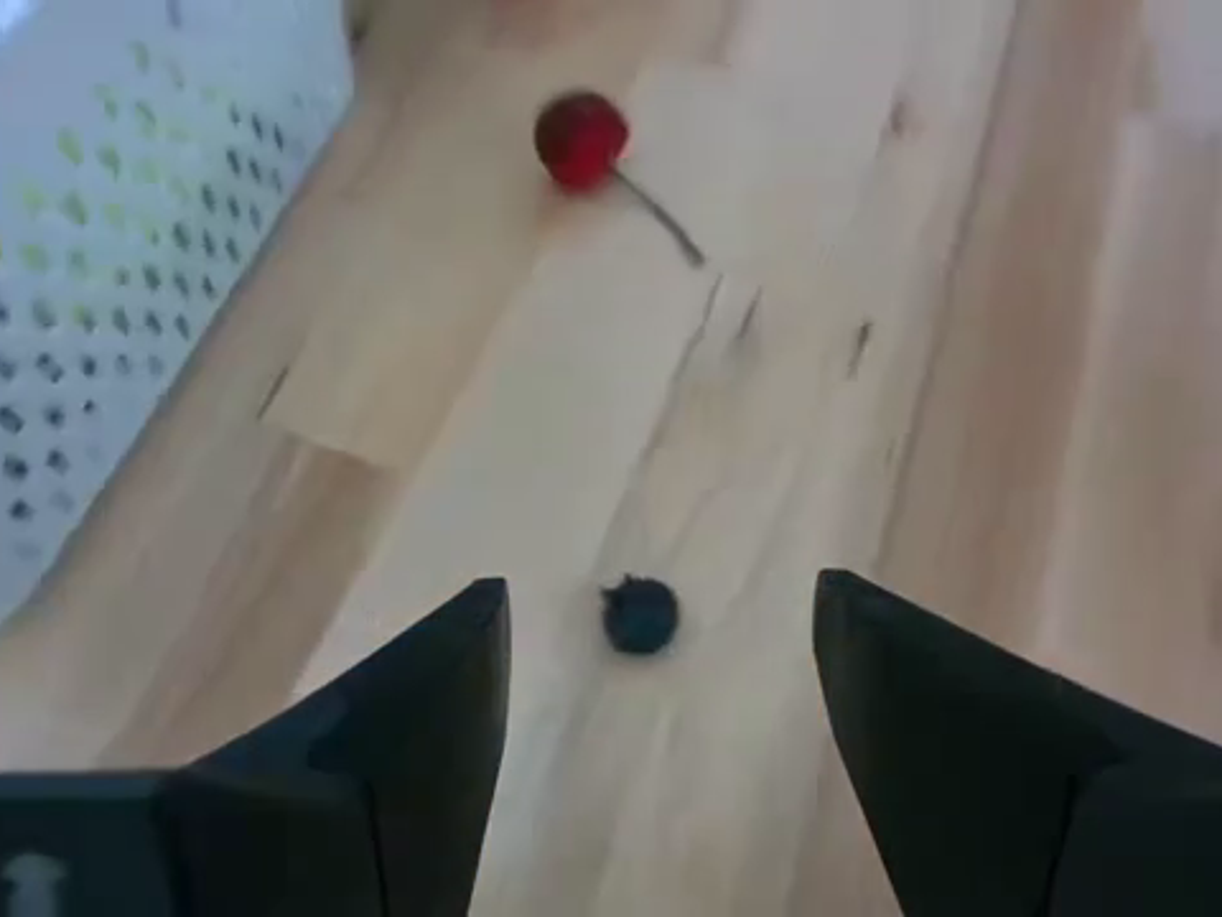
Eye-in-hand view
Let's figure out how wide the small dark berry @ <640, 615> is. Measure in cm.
1.5 cm.
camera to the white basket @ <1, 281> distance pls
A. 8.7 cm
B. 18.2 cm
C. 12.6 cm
C. 12.6 cm
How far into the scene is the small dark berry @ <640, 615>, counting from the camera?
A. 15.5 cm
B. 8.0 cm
A. 15.5 cm
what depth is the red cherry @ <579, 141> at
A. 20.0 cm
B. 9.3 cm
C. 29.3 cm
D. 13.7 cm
A. 20.0 cm
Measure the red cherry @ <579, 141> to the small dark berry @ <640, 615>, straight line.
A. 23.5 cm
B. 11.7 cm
B. 11.7 cm
